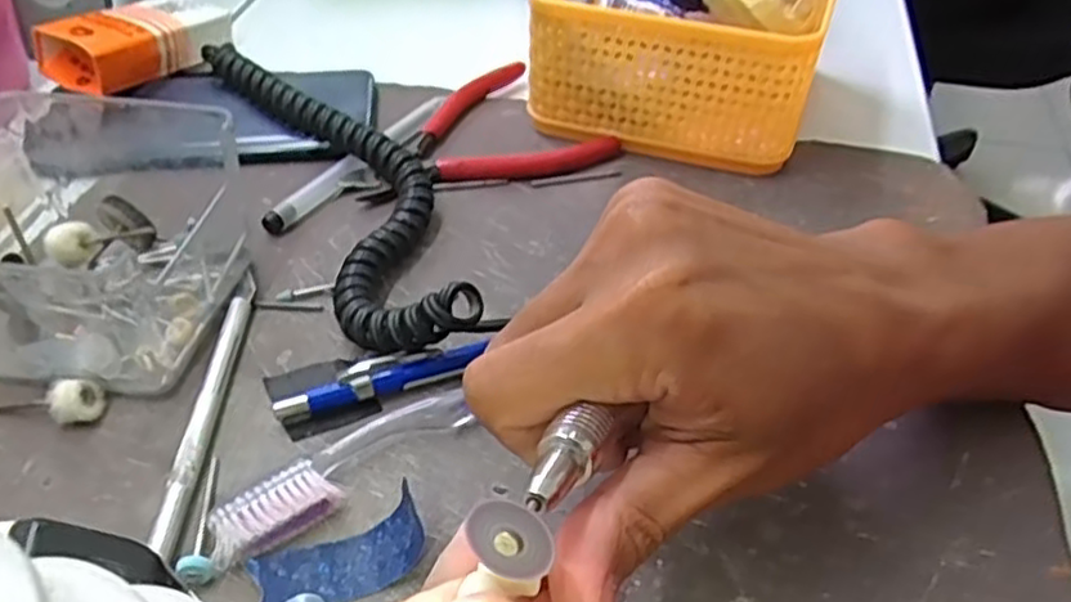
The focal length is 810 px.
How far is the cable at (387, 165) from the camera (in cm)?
34.7
